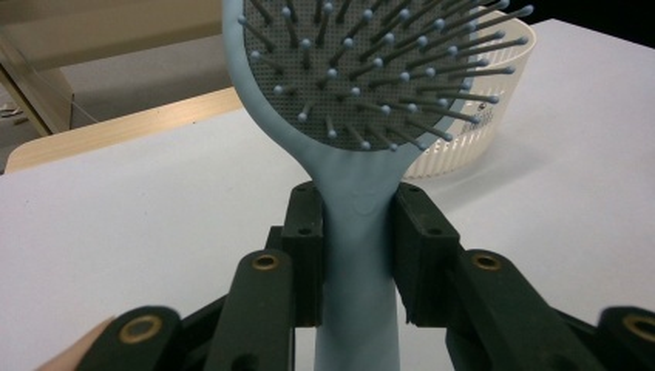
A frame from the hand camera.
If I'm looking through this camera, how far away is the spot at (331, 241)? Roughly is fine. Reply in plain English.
Roughly 4 inches from the viewpoint.
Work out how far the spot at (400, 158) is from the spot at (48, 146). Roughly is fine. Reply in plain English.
Somewhere around 18 inches.
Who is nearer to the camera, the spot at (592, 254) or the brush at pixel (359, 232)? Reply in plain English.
Closer: the brush at pixel (359, 232)
